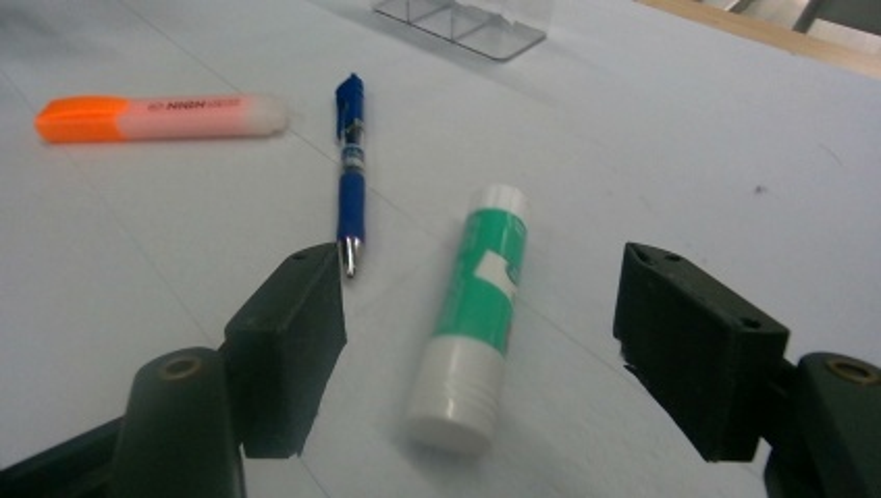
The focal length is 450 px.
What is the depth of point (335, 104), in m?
0.255
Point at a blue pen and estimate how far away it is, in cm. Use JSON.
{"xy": [350, 92], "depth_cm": 24.6}
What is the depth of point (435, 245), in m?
0.189
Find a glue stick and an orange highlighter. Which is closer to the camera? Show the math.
Glue stick: pixel (458, 389), depth ≈ 12.3 cm
Orange highlighter: pixel (96, 119), depth ≈ 22.2 cm
Depths: 12.3 < 22.2
Closer: glue stick
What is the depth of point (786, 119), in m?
0.257
